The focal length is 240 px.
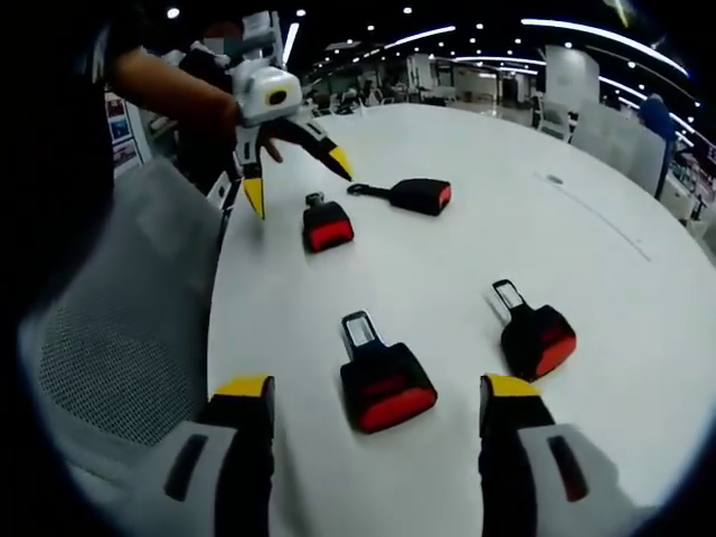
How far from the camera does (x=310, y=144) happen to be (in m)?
0.262

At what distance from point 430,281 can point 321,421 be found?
144 mm

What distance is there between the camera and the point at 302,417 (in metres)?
0.134

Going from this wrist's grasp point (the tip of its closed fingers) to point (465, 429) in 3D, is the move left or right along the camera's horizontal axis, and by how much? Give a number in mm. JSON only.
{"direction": "right", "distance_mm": 58}

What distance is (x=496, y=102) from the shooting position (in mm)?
3864

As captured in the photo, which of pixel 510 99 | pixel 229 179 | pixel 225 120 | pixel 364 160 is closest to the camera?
pixel 225 120

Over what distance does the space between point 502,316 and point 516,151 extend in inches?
21.11

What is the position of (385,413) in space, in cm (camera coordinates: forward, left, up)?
(11.1, -1.0, -7.5)

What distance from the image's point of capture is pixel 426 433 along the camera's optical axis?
0.386 feet

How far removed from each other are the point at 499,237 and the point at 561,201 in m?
0.192

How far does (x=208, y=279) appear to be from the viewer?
27.0 cm

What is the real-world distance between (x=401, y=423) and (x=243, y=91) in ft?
1.137

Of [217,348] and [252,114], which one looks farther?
[252,114]

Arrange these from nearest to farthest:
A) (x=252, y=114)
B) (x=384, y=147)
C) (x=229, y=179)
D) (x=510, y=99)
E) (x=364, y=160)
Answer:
(x=252, y=114) < (x=364, y=160) < (x=384, y=147) < (x=229, y=179) < (x=510, y=99)

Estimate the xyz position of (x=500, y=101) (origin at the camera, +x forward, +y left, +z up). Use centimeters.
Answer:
(376.4, -317.9, 410.4)

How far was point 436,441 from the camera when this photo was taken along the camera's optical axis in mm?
113

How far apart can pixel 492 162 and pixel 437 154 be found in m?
0.119

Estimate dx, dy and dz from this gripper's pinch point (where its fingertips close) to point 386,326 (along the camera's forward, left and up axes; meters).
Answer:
(0.053, -0.012, 0.022)

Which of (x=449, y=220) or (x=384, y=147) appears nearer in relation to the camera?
(x=449, y=220)

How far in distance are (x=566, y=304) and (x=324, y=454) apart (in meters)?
0.230

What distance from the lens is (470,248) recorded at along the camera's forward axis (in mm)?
226

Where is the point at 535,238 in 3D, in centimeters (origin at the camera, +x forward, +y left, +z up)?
(22.3, -19.8, 4.2)

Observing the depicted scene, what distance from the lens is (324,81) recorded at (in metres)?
4.657

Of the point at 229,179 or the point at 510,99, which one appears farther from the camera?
the point at 510,99

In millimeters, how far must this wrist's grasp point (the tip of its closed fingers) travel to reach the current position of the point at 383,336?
51

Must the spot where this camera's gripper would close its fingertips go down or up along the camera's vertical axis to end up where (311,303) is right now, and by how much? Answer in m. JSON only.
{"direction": "up", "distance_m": 0.036}

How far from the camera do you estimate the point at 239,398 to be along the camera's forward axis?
0.257 ft
